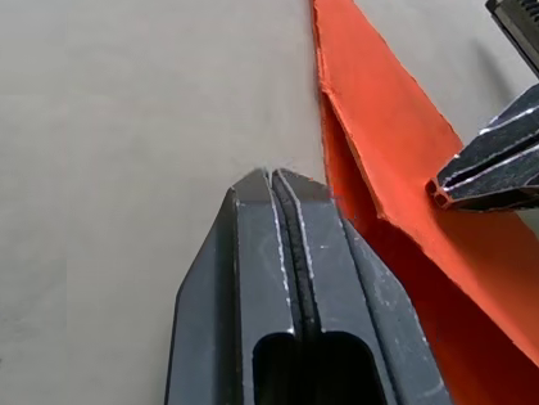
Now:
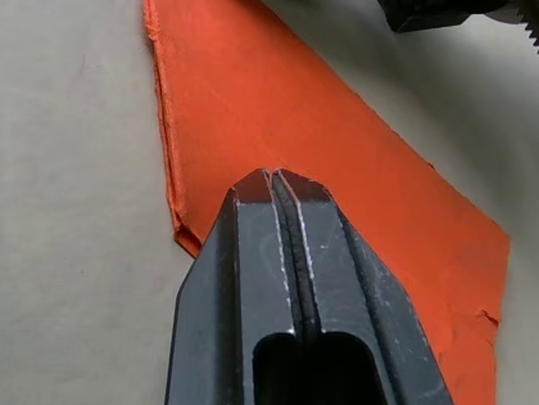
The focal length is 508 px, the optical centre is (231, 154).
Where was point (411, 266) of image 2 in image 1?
[526, 325]
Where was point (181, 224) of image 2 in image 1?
hidden
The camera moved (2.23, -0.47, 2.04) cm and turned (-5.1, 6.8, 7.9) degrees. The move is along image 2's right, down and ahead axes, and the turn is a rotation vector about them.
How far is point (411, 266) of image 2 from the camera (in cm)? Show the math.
In image 1: (526, 325)
Lens distortion: too large to triangulate
Estimated depth ≈ 12.3 cm
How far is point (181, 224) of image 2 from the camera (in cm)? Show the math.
In image 1: hidden, so can't triangulate
Estimated depth ≈ 10.0 cm
